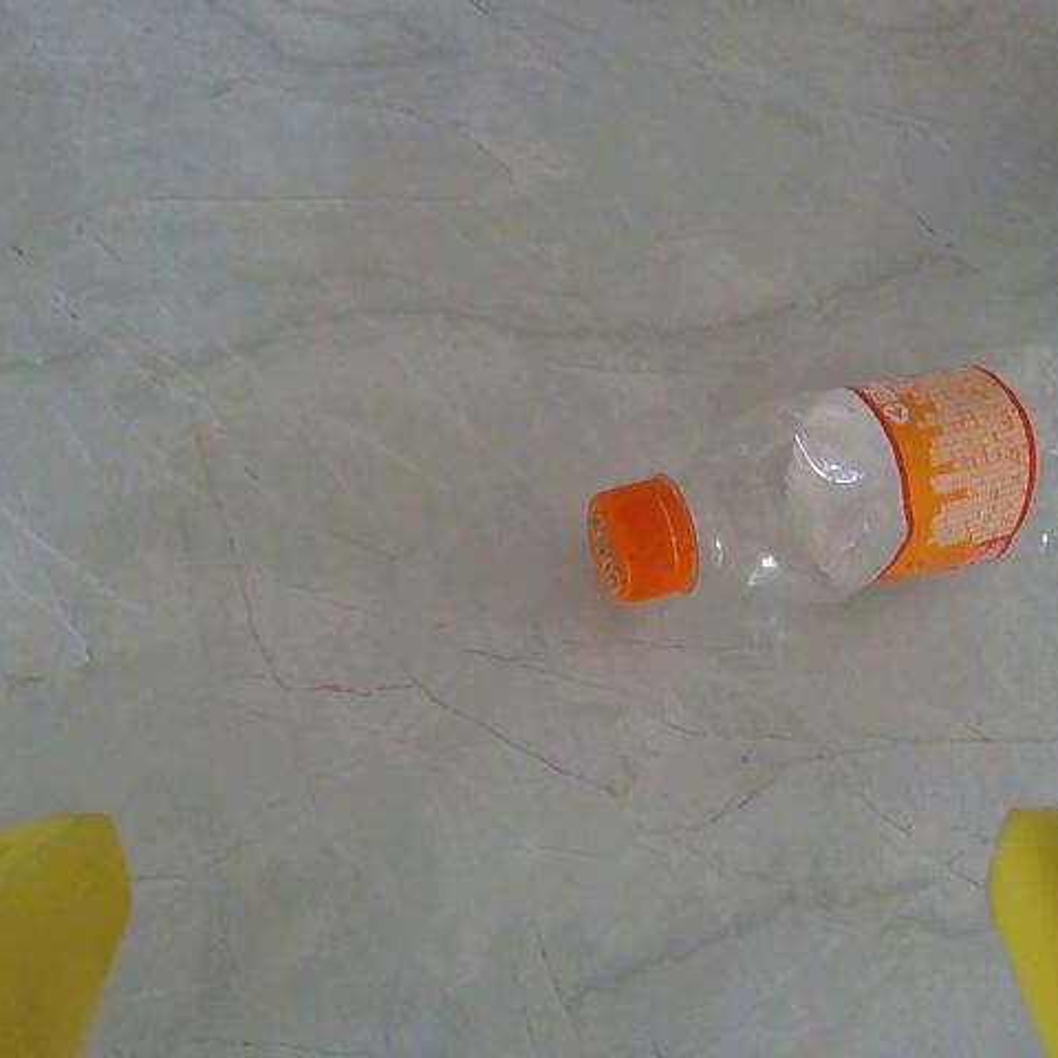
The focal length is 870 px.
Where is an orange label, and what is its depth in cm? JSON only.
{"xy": [962, 435], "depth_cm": 22.0}
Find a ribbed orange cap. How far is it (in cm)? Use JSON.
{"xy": [638, 523], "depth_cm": 21.6}
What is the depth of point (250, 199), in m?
0.276
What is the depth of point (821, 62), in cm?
35.5
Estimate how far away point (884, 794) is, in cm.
24.4
